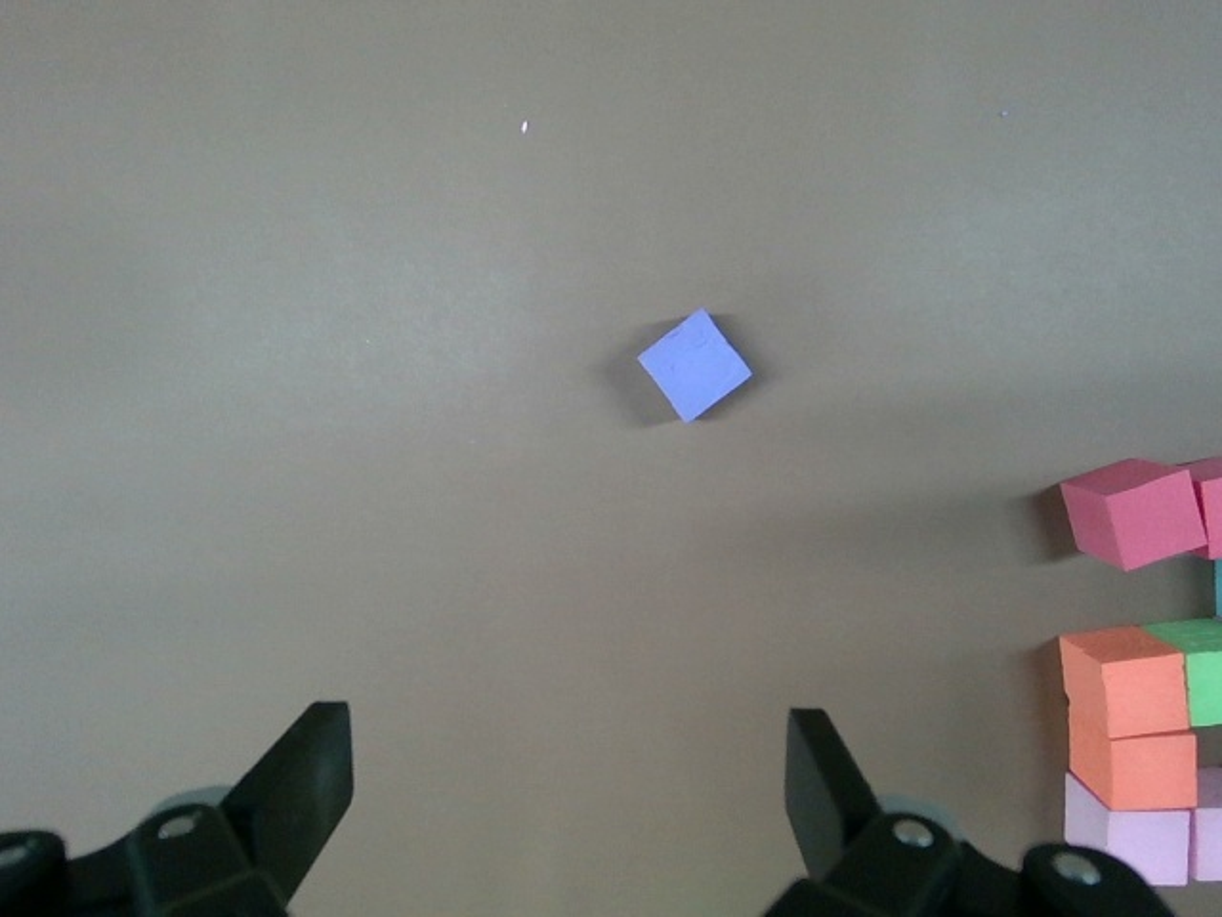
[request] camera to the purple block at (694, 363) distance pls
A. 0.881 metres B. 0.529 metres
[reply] B.
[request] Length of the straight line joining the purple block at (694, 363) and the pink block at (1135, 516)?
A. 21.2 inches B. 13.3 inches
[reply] B.
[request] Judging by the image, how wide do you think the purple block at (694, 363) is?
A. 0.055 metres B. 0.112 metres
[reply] A.
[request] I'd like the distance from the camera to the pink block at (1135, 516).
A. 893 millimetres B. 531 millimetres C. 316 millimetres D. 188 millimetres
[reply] B.
